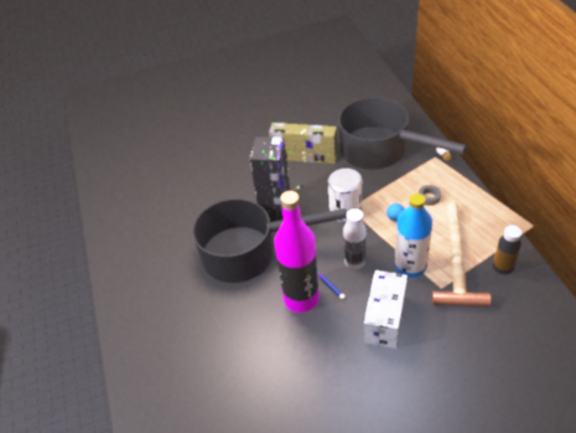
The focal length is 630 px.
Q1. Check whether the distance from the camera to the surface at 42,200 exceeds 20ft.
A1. No.

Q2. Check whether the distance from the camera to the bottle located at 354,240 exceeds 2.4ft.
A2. Yes.

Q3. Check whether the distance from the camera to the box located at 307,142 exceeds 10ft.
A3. No.

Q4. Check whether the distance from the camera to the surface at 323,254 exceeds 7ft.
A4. No.

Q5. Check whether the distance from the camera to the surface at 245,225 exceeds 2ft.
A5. Yes.

